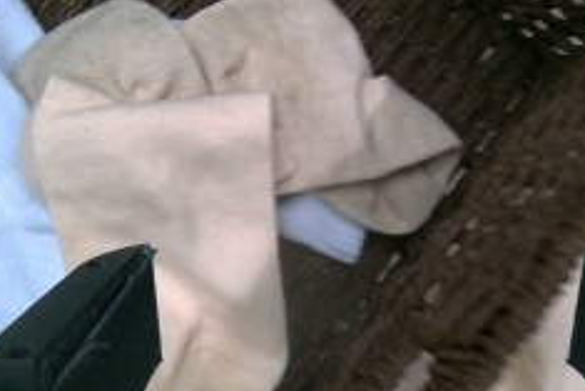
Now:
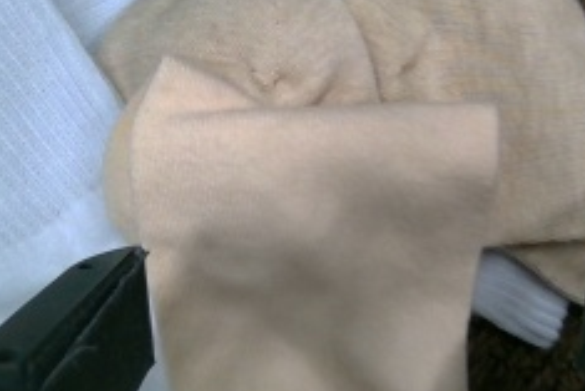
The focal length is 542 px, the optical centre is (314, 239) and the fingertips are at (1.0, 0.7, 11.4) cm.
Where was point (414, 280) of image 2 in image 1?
[232, 211]
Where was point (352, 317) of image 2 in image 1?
[192, 239]
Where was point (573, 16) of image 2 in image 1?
[342, 29]
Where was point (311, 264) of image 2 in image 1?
[159, 204]
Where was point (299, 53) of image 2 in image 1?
[146, 67]
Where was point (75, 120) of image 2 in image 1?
out of view
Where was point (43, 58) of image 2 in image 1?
out of view
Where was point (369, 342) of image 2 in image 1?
[206, 256]
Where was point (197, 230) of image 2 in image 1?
[81, 186]
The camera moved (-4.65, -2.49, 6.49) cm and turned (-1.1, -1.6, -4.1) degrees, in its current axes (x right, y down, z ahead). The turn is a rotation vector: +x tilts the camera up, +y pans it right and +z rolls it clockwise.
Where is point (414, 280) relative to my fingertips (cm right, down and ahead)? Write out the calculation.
Same point in image 1: (232, 211)
Lens distortion: small
Without the rotation = (232, 211) rotated by (1.1, 1.6, 4.1) degrees = (250, 195)
Parallax in x = 250 − 414 = -164 px
Pixels from centre = 250 − 314 = -64 px
Depth = (focal length × move right − pixels from centre × move ahead) / parallax = (542 × (-4.65) − (-64) × 6.49) / (-164) = (-2520.3 − (-415.36)) / (-164) = -2104.94 / (-164) = 12.8 cm
Right of the camera = (x − centre x) × depth / focal length = (414 − 314) × 12.8 / 542 = 2.4 cm
Down from the camera = (y − centre y) × depth / focal length = (280 − 239) × 12.8 / 542 = 1.0 cm
From the fingertips = (right, down, depth) − fingertips = (2.4, 1.0, 12.8) − (1.0, 0.7, 11.4) = (1.4, 0.3, 1.4) cm
Between the fingers? maybe
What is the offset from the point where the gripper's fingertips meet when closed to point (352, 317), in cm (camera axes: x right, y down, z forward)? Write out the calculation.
Same point in image 1: (192, 239)
Lens distortion: small
Without the rotation = (192, 239) rotated by (1.1, 1.6, 4.1) degrees = (208, 220)
Parallax in x = 208 − 352 = -144 px
Pixels from centre = 208 − 314 = -106 px
Depth = (focal length × move right − pixels from centre × move ahead) / parallax = (542 × (-4.65) − (-106) × 6.49) / (-144) = (-2520.3 − (-687.94)) / (-144) = -1832.36 / (-144) = 12.7 cm
Right of the camera = (x − centre x) × depth / focal length = (352 − 314) × 12.7 / 542 = 0.9 cm
Down from the camera = (y − centre y) × depth / focal length = (317 − 239) × 12.7 / 542 = 1.8 cm
From the fingertips = (right, down, depth) − fingertips = (0.9, 1.8, 12.7) − (1.0, 0.7, 11.4) = (-0.1, 1.1, 1.3) cm
Between the fingers? maybe
